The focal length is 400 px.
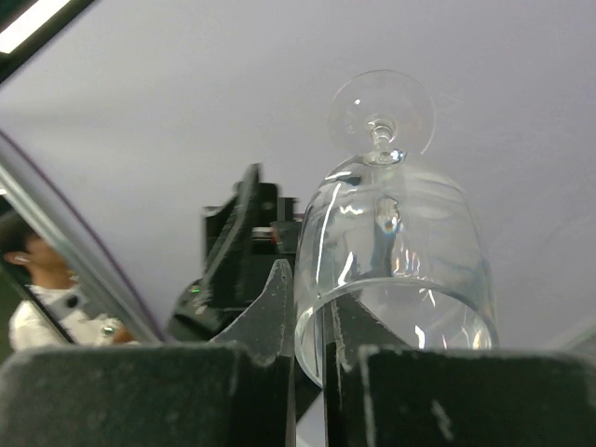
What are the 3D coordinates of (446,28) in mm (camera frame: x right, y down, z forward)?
(240, -315, 637)

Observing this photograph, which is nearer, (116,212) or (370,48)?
(370,48)

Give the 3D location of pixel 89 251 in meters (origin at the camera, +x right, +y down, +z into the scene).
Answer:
(-0.367, 0.050, 0.727)

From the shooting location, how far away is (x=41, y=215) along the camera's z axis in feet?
2.304

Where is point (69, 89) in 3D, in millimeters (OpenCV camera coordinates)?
(-377, -221, 680)

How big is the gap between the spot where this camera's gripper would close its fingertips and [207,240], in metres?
0.157

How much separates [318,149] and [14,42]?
8.380 ft

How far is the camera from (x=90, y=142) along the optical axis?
69.8 centimetres

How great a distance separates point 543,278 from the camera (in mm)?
726

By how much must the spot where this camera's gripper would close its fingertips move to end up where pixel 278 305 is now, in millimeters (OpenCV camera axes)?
(-10, 3, -49)

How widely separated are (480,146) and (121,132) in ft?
2.005

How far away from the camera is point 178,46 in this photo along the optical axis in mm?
657

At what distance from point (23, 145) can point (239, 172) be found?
0.371m

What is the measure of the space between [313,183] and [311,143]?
0.224 ft

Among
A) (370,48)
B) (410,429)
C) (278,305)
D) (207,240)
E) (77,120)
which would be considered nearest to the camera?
(410,429)

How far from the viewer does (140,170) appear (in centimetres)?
70.6

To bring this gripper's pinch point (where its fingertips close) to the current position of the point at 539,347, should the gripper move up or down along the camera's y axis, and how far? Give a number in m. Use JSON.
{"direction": "down", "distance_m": 0.223}

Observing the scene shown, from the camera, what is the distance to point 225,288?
23.5 cm

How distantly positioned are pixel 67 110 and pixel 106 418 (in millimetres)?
780

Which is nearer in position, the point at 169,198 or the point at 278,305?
the point at 278,305

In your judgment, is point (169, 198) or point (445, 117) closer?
point (445, 117)

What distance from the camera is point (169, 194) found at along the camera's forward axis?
71.3 centimetres

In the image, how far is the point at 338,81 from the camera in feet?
2.167

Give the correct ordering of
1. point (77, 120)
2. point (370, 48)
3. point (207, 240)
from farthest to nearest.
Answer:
point (77, 120)
point (370, 48)
point (207, 240)

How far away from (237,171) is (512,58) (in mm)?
495

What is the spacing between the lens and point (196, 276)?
74.4 cm

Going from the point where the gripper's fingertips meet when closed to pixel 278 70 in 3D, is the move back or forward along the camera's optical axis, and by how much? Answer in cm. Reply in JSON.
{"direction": "forward", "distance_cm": 51.1}
